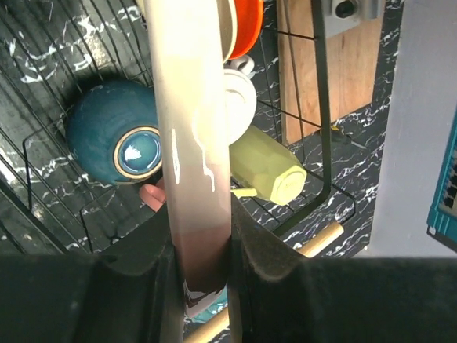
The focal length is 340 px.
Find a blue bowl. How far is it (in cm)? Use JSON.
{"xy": [114, 146], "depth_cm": 33.7}
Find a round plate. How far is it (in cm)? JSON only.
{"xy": [227, 11], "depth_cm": 27.2}
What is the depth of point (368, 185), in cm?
86.1
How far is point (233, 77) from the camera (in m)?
0.399
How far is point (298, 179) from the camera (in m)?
0.448
